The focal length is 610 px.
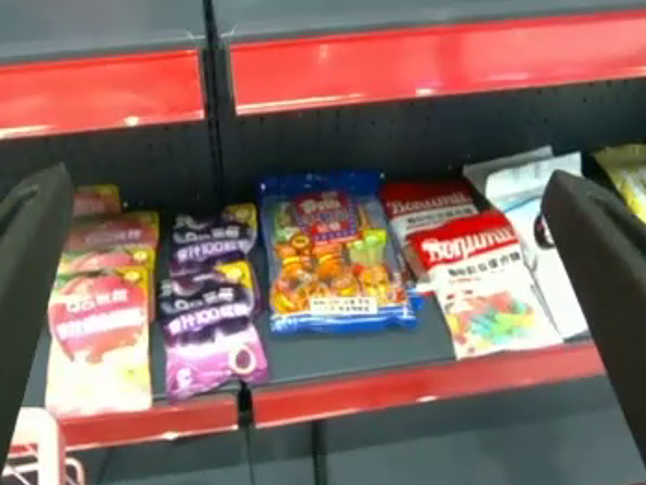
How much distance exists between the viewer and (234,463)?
98.1 cm

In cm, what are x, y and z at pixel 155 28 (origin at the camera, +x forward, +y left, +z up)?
(33.5, 9.6, 12.3)

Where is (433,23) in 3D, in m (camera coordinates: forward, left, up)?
(0.348, -0.064, 0.126)

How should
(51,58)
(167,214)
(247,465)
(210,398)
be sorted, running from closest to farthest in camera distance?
(51,58)
(210,398)
(167,214)
(247,465)

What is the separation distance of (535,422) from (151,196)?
2.454 feet

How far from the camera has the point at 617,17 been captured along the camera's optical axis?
1.205 ft

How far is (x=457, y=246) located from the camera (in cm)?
72.4

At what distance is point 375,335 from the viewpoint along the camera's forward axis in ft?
2.231

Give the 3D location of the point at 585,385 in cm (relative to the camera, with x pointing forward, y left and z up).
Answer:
(111.6, -46.3, -25.2)

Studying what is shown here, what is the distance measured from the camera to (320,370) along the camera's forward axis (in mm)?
649

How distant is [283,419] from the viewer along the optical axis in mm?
650

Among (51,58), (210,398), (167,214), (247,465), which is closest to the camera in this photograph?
(51,58)

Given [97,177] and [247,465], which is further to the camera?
[247,465]

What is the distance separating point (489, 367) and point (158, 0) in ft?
1.689

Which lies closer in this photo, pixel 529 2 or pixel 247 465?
pixel 529 2

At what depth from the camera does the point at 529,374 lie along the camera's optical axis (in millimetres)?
704

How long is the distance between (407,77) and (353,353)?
14.85 inches

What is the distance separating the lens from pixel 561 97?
82.6 centimetres

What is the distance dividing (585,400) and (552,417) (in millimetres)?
74

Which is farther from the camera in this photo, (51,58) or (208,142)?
(208,142)

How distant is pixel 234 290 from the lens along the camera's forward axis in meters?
0.695

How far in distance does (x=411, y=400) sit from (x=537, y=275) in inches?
8.20

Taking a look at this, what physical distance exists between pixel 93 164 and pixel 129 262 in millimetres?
140
